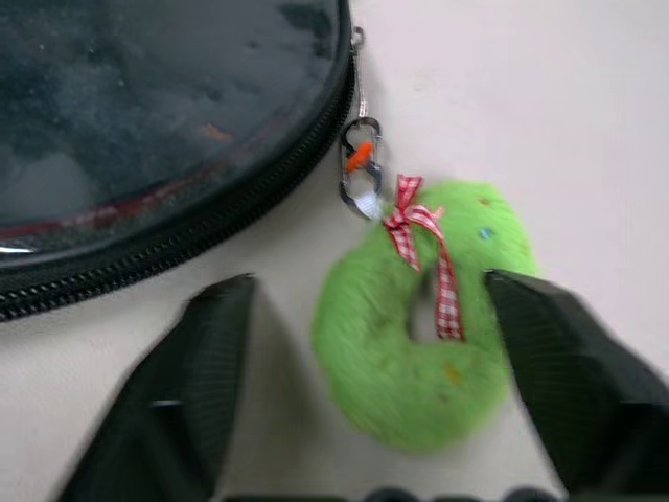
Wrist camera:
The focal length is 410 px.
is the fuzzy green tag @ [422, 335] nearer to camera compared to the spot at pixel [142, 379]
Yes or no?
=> No
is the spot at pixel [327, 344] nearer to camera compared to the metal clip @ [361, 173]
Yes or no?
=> Yes
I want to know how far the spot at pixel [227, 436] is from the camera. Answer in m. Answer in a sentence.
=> The spot at pixel [227, 436] has a depth from the camera of 0.077 m.
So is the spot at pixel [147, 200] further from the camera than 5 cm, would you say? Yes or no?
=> Yes
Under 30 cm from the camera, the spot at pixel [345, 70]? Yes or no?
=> Yes
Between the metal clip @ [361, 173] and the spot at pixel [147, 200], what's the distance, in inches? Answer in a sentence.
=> The distance from the metal clip @ [361, 173] to the spot at pixel [147, 200] is 2.3 in.
